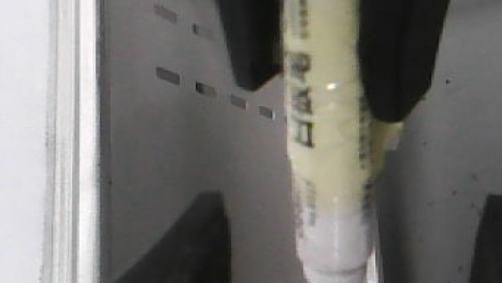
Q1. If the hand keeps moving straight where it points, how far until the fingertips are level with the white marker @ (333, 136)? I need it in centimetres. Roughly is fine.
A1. 2 cm

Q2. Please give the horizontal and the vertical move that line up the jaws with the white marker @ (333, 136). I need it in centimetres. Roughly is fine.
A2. left 0 cm, then up 1 cm

